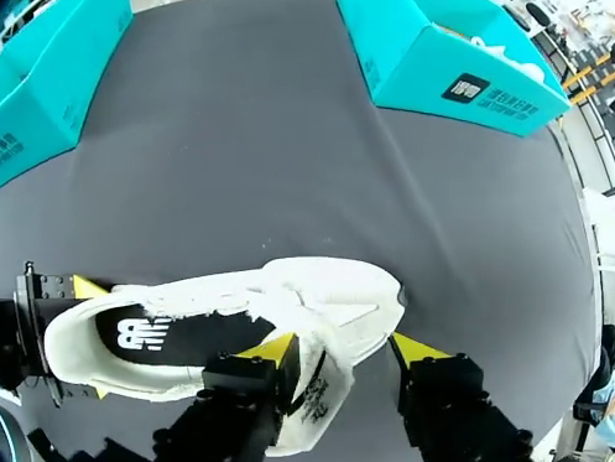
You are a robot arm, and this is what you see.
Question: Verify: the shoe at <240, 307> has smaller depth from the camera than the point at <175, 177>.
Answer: yes

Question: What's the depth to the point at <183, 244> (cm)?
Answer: approximately 22.9 centimetres

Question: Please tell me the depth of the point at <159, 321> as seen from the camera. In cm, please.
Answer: approximately 18.0 centimetres

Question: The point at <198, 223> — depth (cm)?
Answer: approximately 23.6 centimetres

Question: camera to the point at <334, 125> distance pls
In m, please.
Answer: approximately 0.282 metres

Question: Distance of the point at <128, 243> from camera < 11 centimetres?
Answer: no

